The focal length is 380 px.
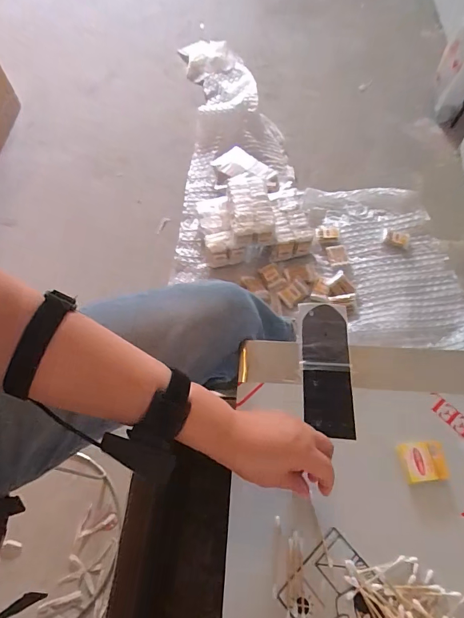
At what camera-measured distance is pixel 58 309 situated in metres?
0.327

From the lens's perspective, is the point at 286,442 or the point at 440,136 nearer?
the point at 286,442

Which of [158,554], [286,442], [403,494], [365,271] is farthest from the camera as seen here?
[365,271]

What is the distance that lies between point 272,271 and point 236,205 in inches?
8.45

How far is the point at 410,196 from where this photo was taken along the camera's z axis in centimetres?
119.8

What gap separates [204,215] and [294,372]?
78.0 centimetres

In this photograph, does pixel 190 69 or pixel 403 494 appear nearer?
pixel 403 494

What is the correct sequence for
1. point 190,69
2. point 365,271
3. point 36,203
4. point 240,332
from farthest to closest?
point 190,69 → point 36,203 → point 365,271 → point 240,332

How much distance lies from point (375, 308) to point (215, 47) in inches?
55.40

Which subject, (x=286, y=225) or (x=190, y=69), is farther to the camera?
(x=190, y=69)

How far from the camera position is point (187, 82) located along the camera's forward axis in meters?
1.599

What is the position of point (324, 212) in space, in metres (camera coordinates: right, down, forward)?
(0.294, -0.306, 1.199)

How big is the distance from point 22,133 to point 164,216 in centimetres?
59.3

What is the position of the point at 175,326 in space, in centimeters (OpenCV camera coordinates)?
(-7.4, 2.3, 49.5)

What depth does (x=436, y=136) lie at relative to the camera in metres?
1.426

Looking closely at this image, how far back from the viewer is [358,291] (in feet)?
3.475

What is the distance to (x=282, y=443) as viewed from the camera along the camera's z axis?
364mm

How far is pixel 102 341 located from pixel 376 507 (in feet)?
1.128

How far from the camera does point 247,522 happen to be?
1.306 ft

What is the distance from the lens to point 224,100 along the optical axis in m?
1.458

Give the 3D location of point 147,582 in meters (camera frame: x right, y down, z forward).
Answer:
(-0.162, 0.521, 0.723)

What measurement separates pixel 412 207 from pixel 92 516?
1221mm

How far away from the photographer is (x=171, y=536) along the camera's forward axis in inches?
29.27
